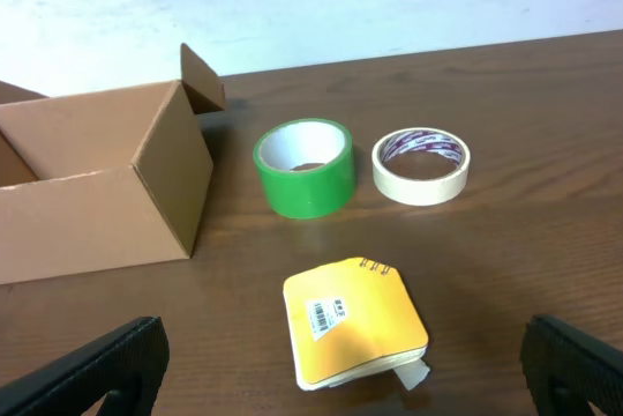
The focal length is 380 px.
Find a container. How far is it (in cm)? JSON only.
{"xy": [91, 185], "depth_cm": 24.6}
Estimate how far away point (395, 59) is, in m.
0.565
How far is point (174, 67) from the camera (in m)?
0.578
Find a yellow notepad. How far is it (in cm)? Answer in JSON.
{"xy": [351, 324], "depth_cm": 23.3}
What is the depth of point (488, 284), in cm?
26.5
